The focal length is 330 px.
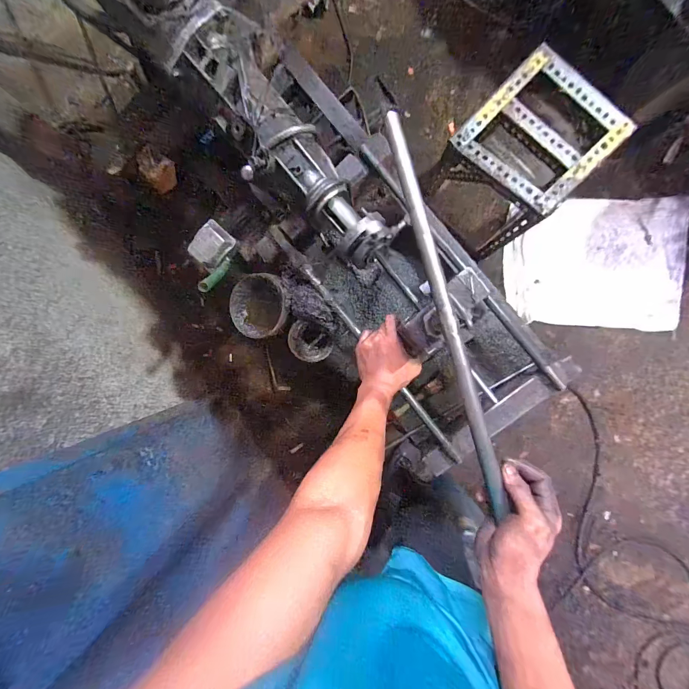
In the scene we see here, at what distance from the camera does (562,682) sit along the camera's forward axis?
0.988 ft

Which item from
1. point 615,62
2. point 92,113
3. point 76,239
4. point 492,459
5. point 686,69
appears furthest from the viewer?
point 92,113

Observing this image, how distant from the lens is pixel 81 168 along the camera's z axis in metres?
1.18

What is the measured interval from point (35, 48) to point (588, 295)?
6.983ft

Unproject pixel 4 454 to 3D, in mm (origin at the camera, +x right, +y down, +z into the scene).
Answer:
(-666, 217, 647)

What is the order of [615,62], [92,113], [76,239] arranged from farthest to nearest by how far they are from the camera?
[92,113] → [76,239] → [615,62]

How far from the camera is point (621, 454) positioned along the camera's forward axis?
1.19 m

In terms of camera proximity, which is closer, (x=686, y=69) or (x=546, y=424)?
(x=686, y=69)

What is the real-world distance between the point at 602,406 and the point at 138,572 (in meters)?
1.46

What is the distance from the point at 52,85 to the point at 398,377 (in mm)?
1743

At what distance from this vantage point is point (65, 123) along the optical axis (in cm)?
134.2

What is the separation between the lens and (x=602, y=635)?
121.6 cm

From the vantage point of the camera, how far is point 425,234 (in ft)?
1.18

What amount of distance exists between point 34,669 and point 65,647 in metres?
0.04

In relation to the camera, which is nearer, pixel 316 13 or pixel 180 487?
pixel 180 487

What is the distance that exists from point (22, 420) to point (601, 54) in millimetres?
1815

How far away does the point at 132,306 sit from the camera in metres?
1.19

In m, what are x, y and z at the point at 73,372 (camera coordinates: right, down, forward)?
(-0.714, 0.073, 0.868)

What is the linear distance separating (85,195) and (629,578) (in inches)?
95.90

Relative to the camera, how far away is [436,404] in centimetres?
61.1

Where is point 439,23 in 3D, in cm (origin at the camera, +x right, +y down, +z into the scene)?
(34.8, -117.5, 120.7)

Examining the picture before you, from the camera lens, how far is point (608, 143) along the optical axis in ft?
2.15
